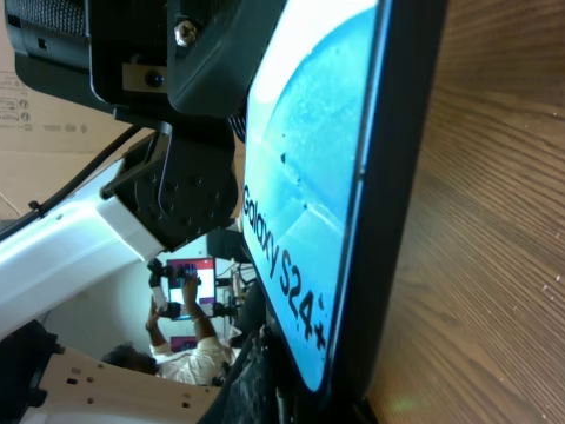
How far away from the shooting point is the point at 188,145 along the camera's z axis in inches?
8.13

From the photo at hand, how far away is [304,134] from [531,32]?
0.730ft

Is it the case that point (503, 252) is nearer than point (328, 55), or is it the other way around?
point (328, 55)

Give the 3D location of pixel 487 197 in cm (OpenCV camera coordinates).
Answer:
(13.8, -1.0, 25.1)

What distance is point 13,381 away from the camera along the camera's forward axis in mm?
293

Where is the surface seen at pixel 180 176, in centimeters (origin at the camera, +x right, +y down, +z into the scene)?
(-5.7, -2.0, 21.5)

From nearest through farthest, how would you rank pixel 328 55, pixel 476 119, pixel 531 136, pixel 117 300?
pixel 328 55 → pixel 531 136 → pixel 476 119 → pixel 117 300

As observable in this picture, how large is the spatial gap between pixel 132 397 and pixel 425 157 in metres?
0.33

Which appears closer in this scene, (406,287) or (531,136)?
(531,136)

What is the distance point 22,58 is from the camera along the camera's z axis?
0.19 meters

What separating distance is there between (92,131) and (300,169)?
87.2 centimetres

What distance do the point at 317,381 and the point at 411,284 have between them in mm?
315

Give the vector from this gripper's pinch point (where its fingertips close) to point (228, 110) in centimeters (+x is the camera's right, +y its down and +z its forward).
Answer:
(-1.9, -6.4, 1.7)

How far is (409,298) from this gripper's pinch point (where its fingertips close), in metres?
0.29

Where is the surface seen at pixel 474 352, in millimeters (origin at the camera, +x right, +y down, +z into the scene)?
(137, 100, 267)

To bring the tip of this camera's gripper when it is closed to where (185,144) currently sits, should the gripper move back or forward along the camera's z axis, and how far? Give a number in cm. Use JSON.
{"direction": "forward", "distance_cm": 11.1}

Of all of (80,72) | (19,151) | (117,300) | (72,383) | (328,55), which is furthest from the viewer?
(117,300)

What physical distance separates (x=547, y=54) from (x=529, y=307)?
14.4 centimetres

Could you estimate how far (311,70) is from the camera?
64mm

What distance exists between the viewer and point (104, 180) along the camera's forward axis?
0.23 meters

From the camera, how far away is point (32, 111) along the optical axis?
782mm

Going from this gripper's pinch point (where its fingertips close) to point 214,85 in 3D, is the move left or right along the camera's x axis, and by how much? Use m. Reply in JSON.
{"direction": "left", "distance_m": 0.021}

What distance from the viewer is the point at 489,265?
25.1 centimetres

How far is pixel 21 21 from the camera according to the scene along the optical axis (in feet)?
0.58

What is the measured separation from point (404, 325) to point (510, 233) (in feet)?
0.54

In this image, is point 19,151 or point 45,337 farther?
point 19,151

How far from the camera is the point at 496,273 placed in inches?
9.65
